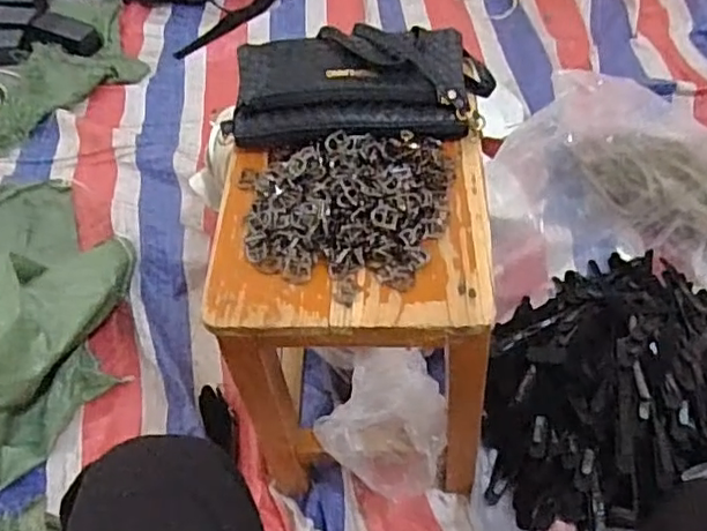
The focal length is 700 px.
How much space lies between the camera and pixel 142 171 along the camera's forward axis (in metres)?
1.181

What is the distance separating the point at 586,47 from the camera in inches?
50.09

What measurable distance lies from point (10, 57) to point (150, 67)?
27.8cm

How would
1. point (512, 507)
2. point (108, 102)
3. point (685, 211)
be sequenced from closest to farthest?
point (512, 507) < point (685, 211) < point (108, 102)

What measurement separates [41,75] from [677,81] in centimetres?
114.7

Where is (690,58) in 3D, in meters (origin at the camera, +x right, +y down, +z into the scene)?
(0.606, -0.373, 1.251)

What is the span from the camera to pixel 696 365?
80.3 cm

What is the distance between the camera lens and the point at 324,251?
0.544 m

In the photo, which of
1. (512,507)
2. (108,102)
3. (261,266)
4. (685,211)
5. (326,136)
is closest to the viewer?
(261,266)

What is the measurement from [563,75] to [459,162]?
50.0 cm

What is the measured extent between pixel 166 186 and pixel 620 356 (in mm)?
755

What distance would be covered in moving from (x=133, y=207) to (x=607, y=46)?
89.3 cm

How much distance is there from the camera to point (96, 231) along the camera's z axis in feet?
3.542

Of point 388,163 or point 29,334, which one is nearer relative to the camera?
point 388,163

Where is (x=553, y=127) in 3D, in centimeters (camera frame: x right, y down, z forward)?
(28.4, -19.6, 98.7)

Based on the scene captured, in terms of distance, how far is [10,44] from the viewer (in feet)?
4.553

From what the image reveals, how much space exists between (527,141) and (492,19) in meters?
0.486

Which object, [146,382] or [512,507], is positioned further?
[146,382]

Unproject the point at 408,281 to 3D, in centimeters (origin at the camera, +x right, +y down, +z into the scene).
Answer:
(4.2, 1.2, 53.4)

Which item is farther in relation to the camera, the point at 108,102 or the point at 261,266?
the point at 108,102

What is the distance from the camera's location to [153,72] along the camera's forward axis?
1350 mm

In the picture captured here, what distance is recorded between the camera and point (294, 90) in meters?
0.618

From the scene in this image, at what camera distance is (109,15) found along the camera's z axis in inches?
57.07
